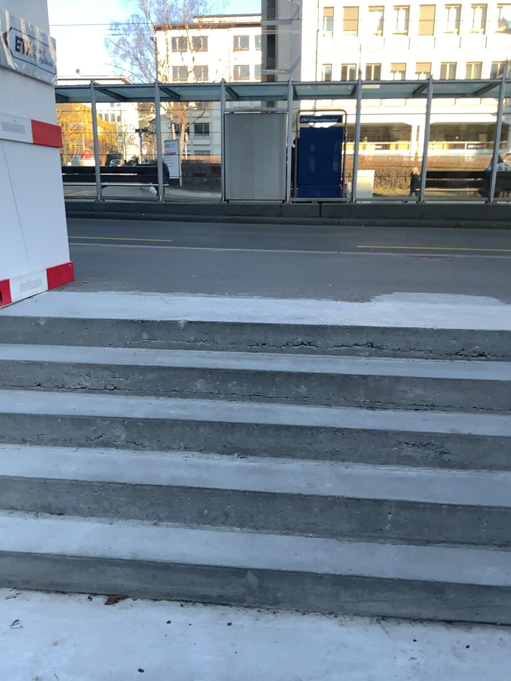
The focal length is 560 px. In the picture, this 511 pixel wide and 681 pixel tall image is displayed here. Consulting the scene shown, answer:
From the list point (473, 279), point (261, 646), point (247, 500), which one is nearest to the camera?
point (261, 646)

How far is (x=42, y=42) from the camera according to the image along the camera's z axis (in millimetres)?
3586

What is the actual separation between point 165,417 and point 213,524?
56 cm

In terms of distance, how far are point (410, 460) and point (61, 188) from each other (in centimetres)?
317

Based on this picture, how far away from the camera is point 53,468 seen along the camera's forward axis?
2.46 meters

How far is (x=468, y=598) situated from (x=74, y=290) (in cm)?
282

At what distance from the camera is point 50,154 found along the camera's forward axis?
11.8 feet

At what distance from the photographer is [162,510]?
2348mm

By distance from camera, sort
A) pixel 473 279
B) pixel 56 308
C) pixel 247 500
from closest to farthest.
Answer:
pixel 247 500
pixel 56 308
pixel 473 279

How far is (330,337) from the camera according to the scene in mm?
2980

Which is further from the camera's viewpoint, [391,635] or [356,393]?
[356,393]

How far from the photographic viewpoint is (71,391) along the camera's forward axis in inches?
111

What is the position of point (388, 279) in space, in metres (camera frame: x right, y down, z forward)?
(0.98, -0.39, 4.13)

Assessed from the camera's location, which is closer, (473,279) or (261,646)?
(261,646)

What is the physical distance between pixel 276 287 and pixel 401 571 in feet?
6.82

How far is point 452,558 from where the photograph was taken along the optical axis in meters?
2.12

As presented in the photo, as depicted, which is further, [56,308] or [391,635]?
[56,308]

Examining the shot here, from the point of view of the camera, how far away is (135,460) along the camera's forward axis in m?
2.45

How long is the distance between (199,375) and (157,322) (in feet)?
1.47

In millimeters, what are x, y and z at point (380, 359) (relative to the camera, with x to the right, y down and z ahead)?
(629, 130, 2812)

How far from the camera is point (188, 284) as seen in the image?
379 cm

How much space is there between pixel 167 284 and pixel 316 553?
85.4 inches

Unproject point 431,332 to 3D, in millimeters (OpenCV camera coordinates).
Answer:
(916, -3, 2922)
